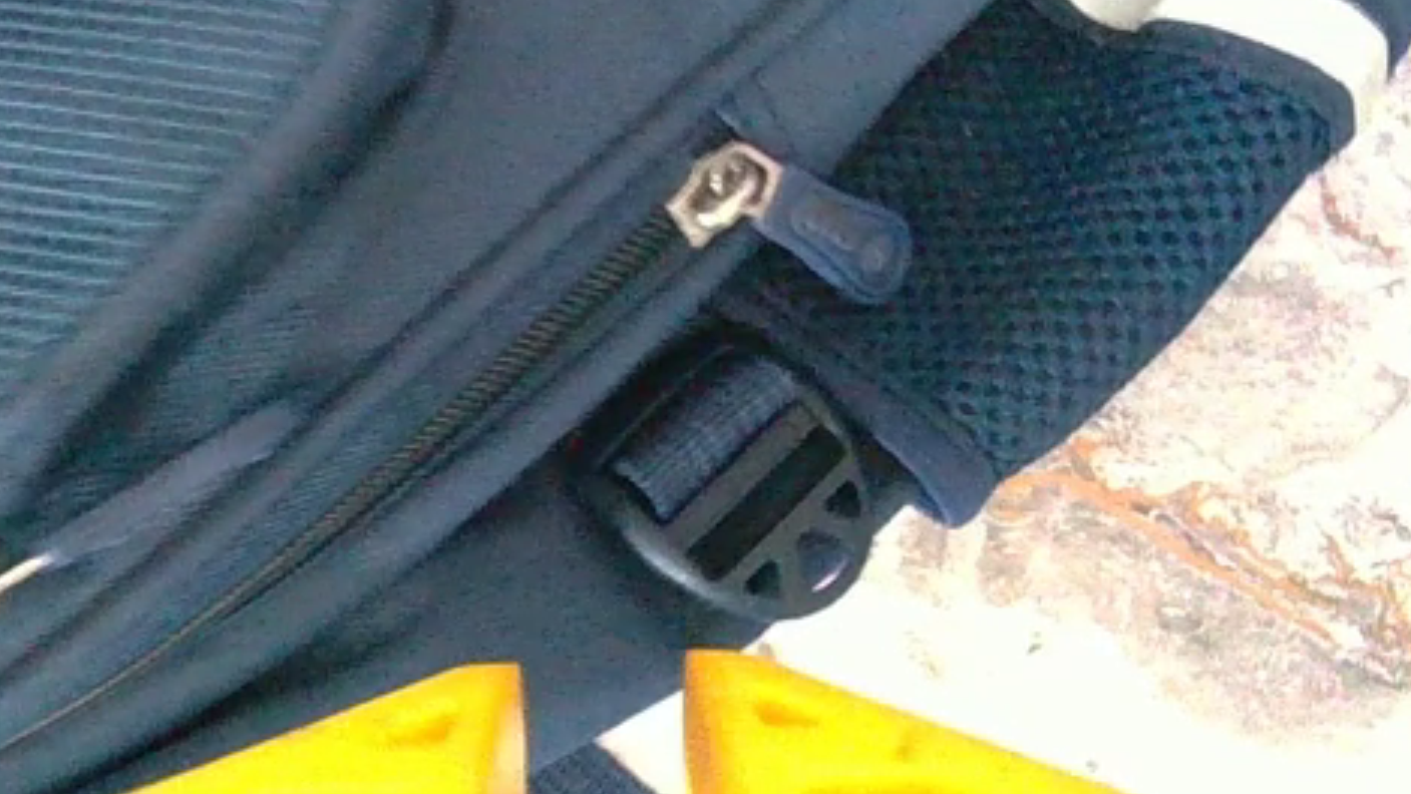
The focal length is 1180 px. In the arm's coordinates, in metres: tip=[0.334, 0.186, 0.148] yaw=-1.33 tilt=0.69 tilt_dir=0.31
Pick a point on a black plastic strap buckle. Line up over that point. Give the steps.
Black plastic strap buckle: at (738, 518)
Where the gripper would land: (635, 651)
Gap right in the image ≈ 0.013 m
Gap up in the image ≈ 0.016 m
Image right, in the arm's axes = (cos(yaw), sin(yaw)) = (cos(-1.33), sin(-1.33)) = (0.238, -0.971)
Image up, in the arm's axes = (-sin(yaw), cos(yaw)) = (0.971, 0.238)
Move = gap right × image right + gap up × image up = 0.013 × (0.238, -0.971) + 0.016 × (0.971, 0.238) = (0.019, -0.009) m
Goal = tip + move = (0.334, 0.186) + (0.019, -0.009) = (0.353, 0.177) m
Distance to move = √(0.019² + (-0.009)²) = 0.021 m
Lined up already (within 0.02 m)? 0.021 ≥ 0.02, so no
